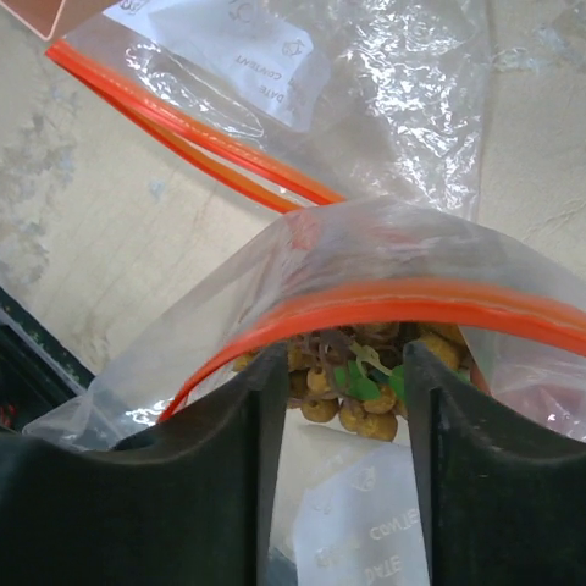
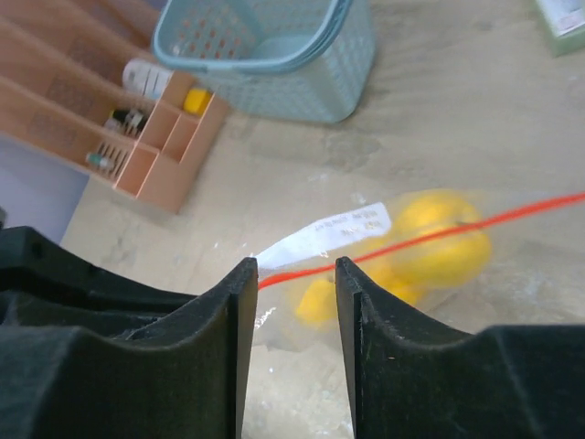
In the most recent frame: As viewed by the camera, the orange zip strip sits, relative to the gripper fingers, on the right.
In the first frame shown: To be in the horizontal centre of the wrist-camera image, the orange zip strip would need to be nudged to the right.
